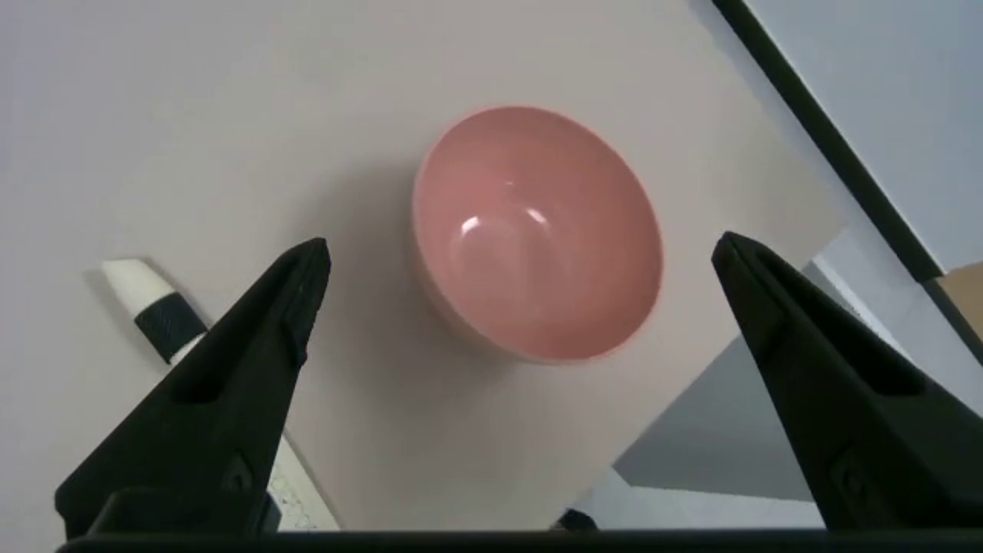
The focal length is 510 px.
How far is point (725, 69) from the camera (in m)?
0.511
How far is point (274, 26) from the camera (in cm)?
33.8
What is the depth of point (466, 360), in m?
0.311
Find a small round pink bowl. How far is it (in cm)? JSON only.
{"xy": [536, 231], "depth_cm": 34.3}
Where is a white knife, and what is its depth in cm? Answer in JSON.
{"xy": [132, 284], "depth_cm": 24.7}
